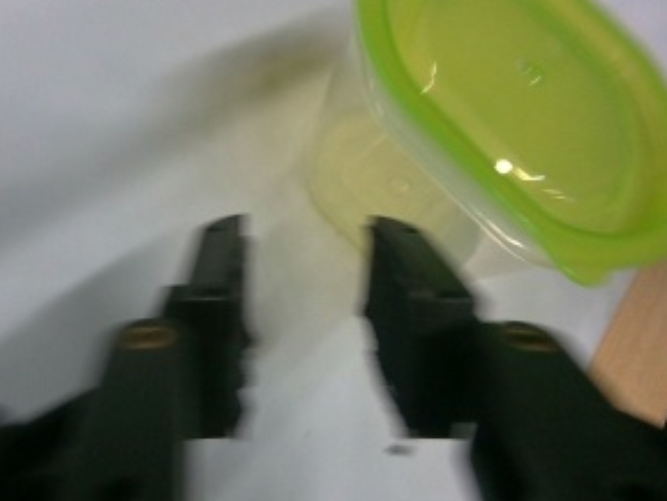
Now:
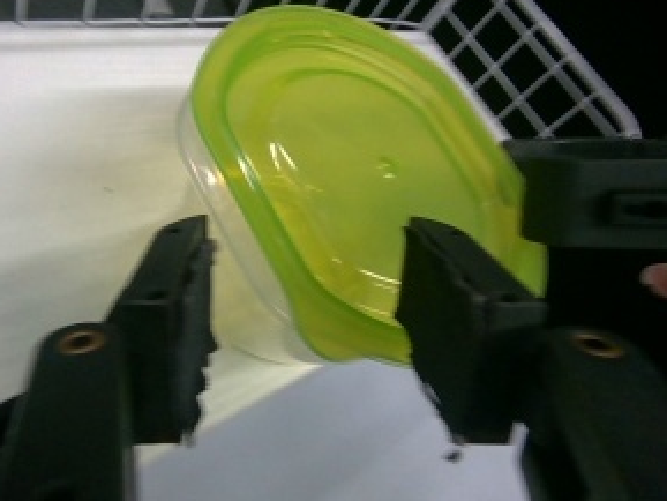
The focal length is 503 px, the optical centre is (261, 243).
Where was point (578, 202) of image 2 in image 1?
moved
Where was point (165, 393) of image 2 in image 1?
on the gripper
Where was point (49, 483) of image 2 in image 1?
on the gripper
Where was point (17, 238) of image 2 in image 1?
out of view
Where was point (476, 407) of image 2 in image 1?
on the gripper
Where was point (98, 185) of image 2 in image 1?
out of view
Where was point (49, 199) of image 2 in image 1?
out of view
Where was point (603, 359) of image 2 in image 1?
on the gripper
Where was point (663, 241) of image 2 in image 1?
moved
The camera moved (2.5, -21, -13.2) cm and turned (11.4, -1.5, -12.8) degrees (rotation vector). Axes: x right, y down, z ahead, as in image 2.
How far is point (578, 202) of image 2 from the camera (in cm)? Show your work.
In image 1: it moved, so can't triangulate
Depth ≈ 13.8 cm
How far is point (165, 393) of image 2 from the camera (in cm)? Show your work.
In image 1: it moves with the camera, so can't triangulate
Depth ≈ 7.7 cm
